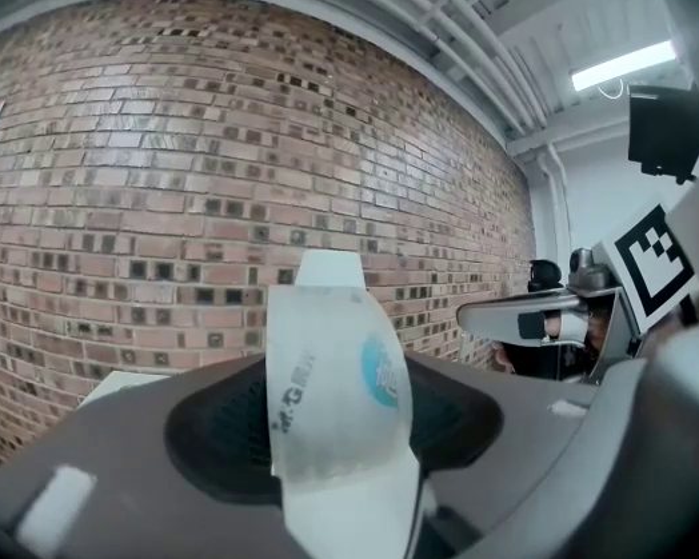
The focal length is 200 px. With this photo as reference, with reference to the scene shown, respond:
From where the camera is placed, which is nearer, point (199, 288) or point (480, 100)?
point (199, 288)

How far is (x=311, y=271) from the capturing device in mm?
430

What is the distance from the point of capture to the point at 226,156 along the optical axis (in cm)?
43.2

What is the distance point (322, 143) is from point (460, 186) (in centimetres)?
86.1

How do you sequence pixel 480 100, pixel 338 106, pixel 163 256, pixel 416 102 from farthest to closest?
pixel 480 100 → pixel 416 102 → pixel 338 106 → pixel 163 256

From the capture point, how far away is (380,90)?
70.1cm

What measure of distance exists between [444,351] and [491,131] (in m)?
1.965

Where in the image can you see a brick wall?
(148,182)

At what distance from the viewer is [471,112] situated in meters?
1.182

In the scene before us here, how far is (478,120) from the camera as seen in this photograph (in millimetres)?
1237

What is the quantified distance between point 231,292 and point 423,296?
0.729m

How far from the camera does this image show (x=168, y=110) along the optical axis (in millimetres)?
319

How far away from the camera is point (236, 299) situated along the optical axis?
485 mm

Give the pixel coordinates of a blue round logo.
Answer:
[380, 371]

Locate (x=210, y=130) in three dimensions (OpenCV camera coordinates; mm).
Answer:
(-392, -417, 396)

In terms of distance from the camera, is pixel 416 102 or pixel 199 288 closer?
pixel 199 288

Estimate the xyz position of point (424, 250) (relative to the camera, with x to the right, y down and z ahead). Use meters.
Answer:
(0.328, -0.122, 0.843)

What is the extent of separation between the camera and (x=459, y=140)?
1.040 metres

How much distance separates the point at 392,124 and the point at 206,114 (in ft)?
2.450
